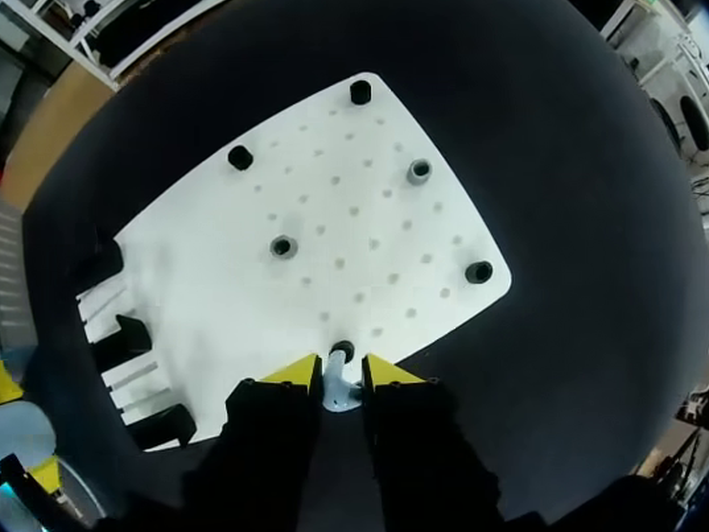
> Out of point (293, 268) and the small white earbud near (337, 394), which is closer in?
the small white earbud near (337, 394)
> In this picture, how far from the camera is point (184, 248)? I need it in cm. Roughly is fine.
~15 cm
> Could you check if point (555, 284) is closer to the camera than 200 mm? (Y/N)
Y
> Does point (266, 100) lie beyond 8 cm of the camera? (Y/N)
Y
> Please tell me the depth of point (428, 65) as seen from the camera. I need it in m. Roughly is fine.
~0.15 m
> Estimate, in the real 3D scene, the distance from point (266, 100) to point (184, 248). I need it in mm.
~110 mm
